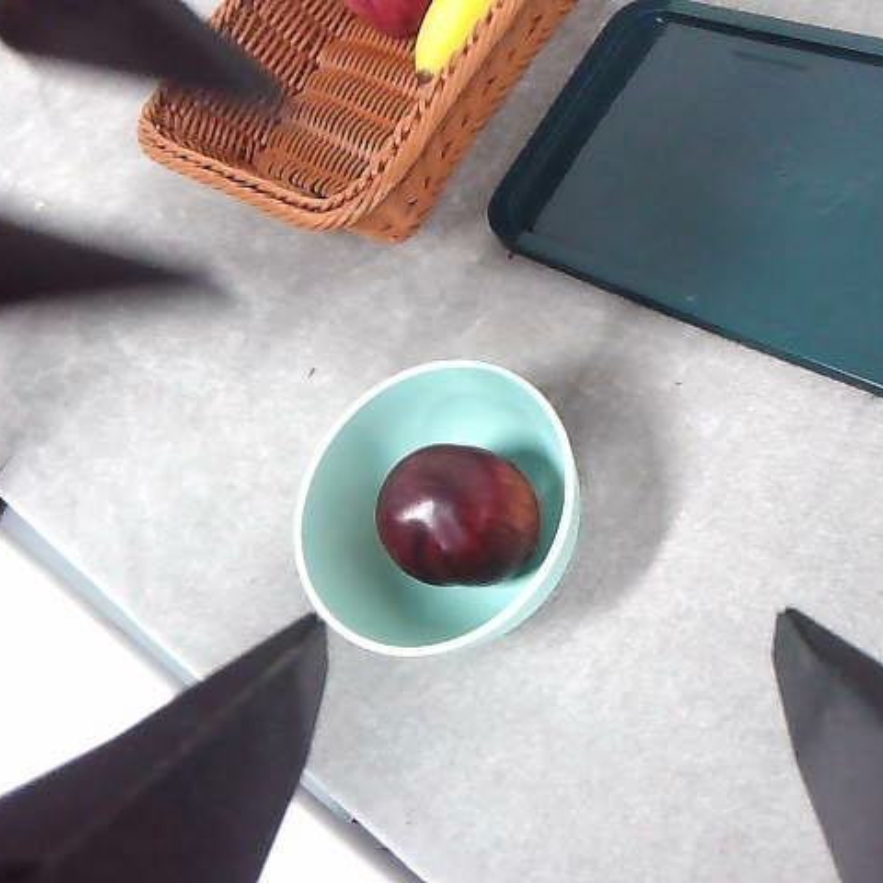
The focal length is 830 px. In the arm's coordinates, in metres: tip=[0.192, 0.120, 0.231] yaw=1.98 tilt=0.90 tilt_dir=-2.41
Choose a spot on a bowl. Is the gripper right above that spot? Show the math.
Bowl: pixel (343, 495)
Spot straight below the gripper: (762, 771)
Offset right in the picture ~ -0.153 m
Offset up in the picture ~ 0.107 m
Picture right, in the arm's axes = (cos(yaw), sin(yaw)) = (cos(1.98), sin(1.98)) = (-0.398, 0.917)
Picture up, in the arm's axes = (-sin(yaw), cos(yaw)) = (-0.917, -0.398)
Move = offset right * picture right + offset up * picture up = -0.153 * (-0.398, 0.917) + 0.107 * (-0.917, -0.398) = (-0.037, -0.183) m
Target = tip + move = (0.192, 0.120) + (-0.037, -0.183) = (0.155, -0.063) m
Distance to move = sqrt((-0.037)**2 + (-0.183)**2) = 0.187 m
Lined up (within 0.02 m)? 0.187 >= 0.02, so no
